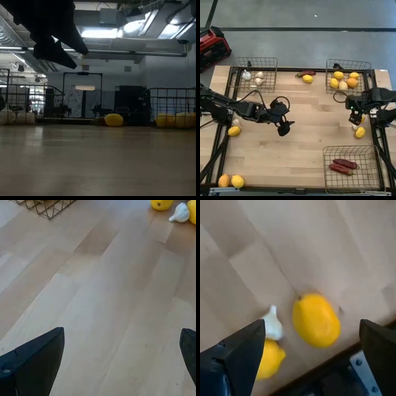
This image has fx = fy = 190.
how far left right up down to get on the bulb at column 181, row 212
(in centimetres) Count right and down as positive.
(15.3, -10.5)
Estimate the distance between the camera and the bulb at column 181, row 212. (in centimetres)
38.8
